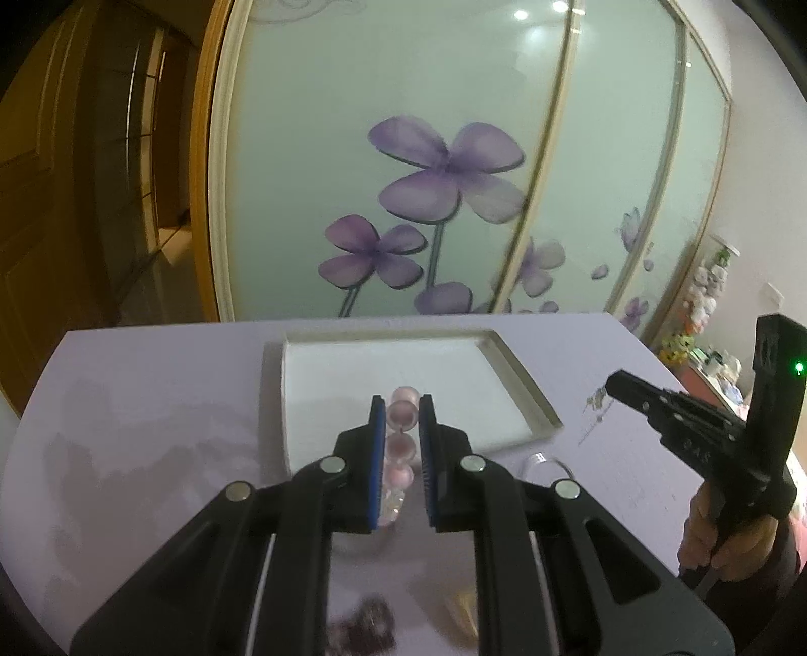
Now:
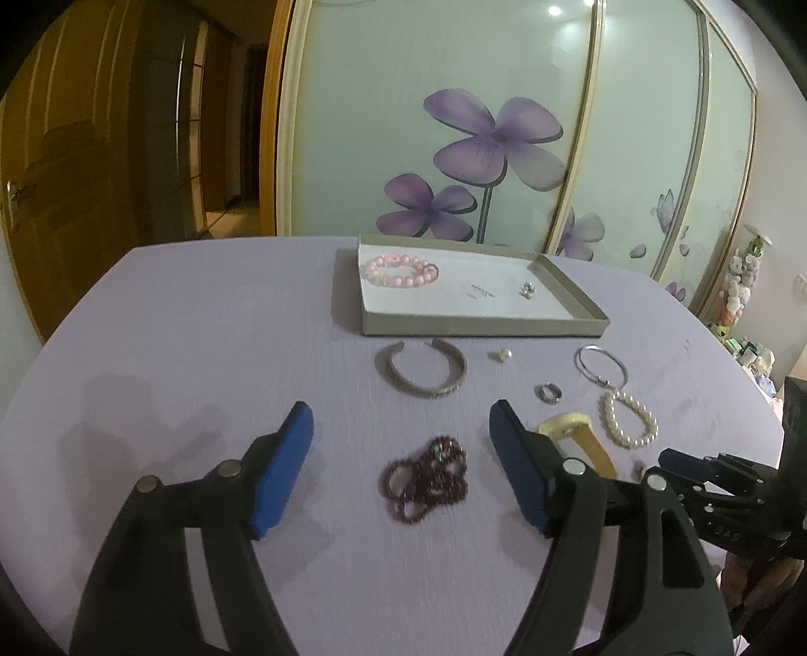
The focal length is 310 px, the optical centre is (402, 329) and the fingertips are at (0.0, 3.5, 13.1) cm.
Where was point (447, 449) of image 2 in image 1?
[376, 615]
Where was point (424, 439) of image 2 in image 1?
[355, 598]
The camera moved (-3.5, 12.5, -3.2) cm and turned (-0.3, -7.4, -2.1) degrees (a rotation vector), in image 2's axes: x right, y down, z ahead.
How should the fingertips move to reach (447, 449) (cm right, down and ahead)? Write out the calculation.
Same point in image 1: (376, 615)
Lens distortion: too large to triangulate
Depth by eye ≈ 19.2 cm
Right of the camera ≈ 2.9 cm
Down from the camera ≈ 7.9 cm
Offset = (right, down, depth) - fingertips = (2.9, 7.9, 19.2) - (0.0, 3.5, 13.1) = (2.9, 4.4, 6.1) cm
If I closed now, would that point be between the fingertips? no
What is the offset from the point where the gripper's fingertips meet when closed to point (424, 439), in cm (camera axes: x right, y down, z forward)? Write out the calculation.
Same point in image 1: (355, 598)
Lens distortion: too large to triangulate
Depth by eye ≈ 20.1 cm
Right of the camera ≈ 1.5 cm
Down from the camera ≈ 7.4 cm
Offset = (right, down, depth) - fingertips = (1.5, 7.4, 20.1) - (0.0, 3.5, 13.1) = (1.5, 3.9, 7.0) cm
If I closed now, would that point be between the fingertips? no
